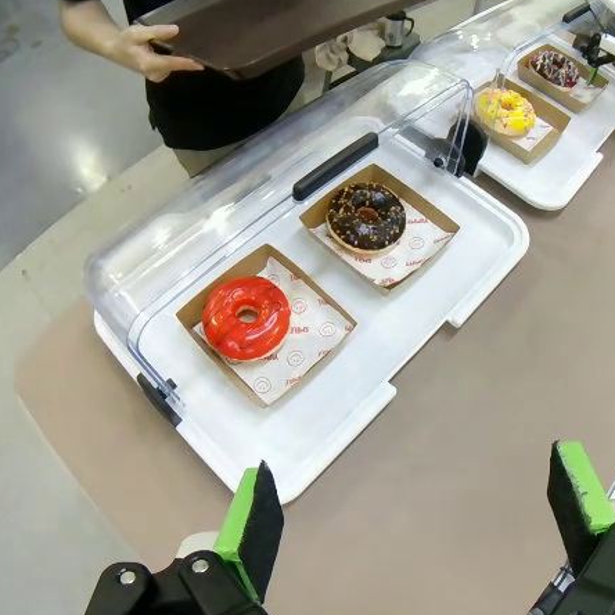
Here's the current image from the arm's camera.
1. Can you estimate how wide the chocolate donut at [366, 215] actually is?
9.2 centimetres.
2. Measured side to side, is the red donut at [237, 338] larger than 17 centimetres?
No.
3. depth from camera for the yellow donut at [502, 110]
68.9 centimetres.
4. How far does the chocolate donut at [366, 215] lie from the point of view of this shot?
57.0 centimetres.
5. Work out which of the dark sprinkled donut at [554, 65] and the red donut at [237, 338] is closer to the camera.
The red donut.
